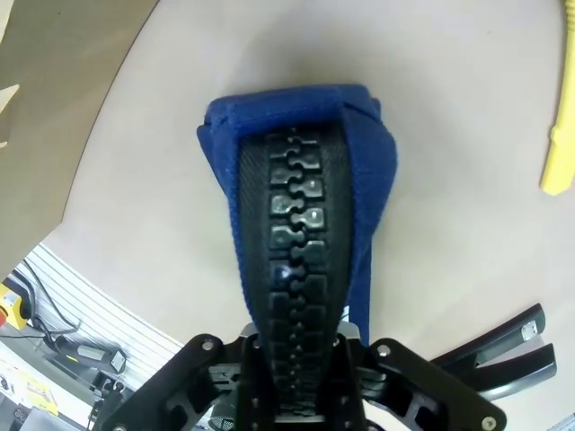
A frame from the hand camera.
depth to the pouch at pixel <302, 197>:
7.2 cm
depth to point <399, 131>:
14.2 cm
depth to point <276, 252>:
7.5 cm
depth to point <146, 277>:
20.8 cm
